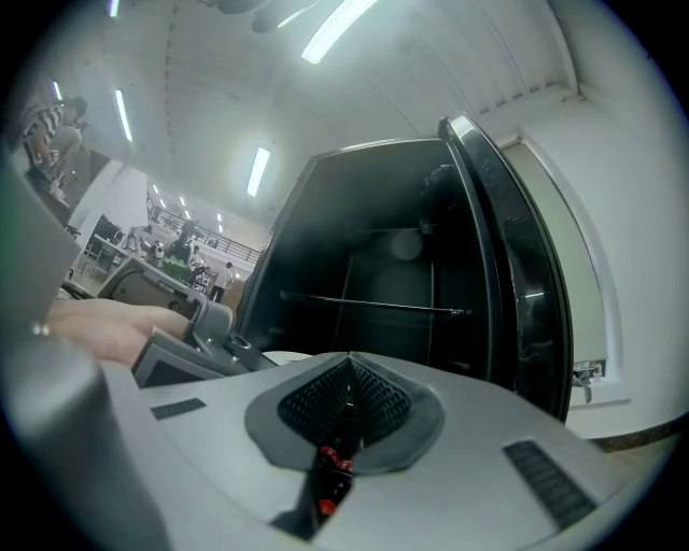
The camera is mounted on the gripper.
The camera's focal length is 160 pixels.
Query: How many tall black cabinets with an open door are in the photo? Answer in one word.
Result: One
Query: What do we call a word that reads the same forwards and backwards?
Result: A palindrome
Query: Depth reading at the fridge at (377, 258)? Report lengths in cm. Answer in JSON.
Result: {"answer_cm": 54}
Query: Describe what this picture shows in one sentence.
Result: A fisheye view from a grey gripper shows an open black cabinet, like a fridge, in a bright white room with people in the background on the left.
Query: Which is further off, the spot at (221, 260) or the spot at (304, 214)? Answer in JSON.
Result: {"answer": "spot at (221, 260)"}
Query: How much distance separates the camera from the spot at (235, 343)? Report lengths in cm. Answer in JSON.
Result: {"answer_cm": 13}
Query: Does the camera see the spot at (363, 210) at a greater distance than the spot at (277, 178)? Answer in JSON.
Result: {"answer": false}
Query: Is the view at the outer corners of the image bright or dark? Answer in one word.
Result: Dark
